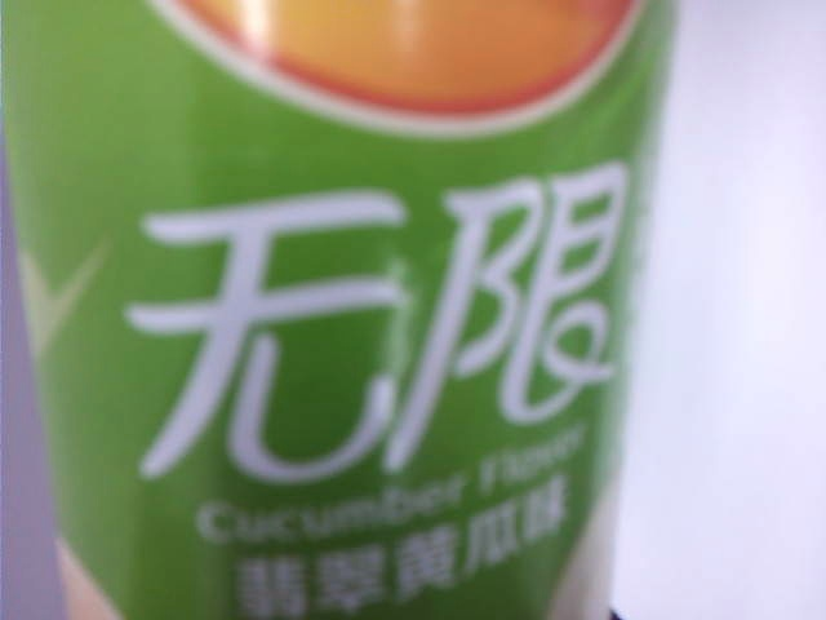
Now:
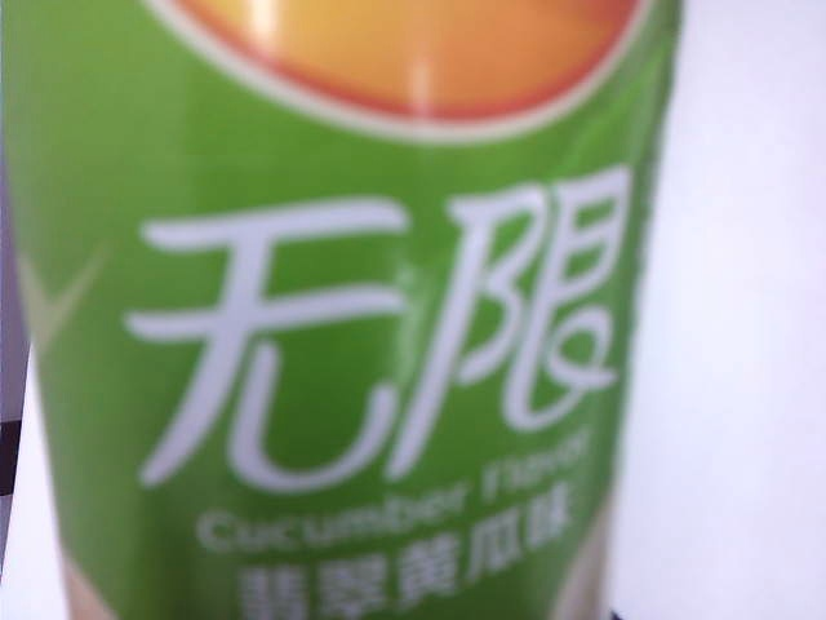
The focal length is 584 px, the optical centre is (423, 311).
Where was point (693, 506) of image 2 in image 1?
out of view
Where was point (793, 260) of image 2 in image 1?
out of view
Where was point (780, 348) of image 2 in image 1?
out of view
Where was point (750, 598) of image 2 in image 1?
out of view
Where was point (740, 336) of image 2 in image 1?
out of view
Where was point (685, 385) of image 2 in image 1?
out of view
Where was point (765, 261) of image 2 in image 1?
out of view
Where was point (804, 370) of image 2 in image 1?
out of view
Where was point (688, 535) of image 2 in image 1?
out of view
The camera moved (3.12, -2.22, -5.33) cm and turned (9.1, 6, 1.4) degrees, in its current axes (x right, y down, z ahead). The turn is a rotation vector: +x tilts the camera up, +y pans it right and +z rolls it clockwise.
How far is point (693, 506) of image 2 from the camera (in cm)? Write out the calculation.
Match in image 1: out of view, so can't triangulate
Estimated depth: about 24.1 cm
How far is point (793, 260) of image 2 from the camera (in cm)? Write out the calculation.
Match in image 1: out of view, so can't triangulate
Estimated depth: about 24.1 cm
